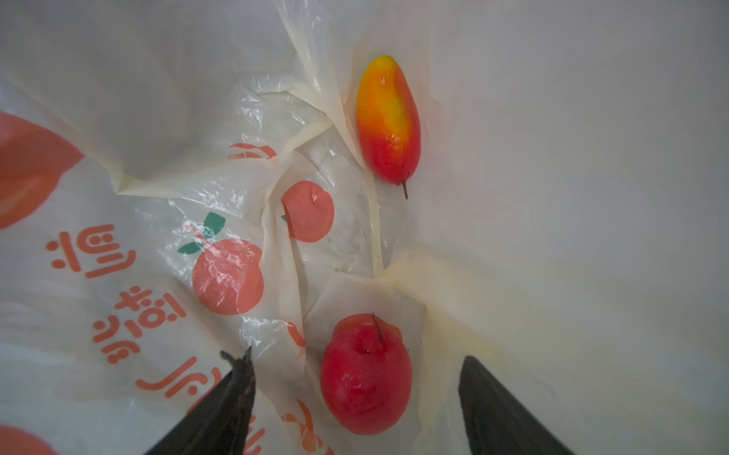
* **the red-yellow mango-like fruit at <388, 118> grip opening (inches):** 2
* **the red apple at <365, 378> to the red-yellow mango-like fruit at <388, 118> straight line (inches):** 7
* **the red-yellow mango-like fruit at <388, 118> depth (from camera) (inches):** 7
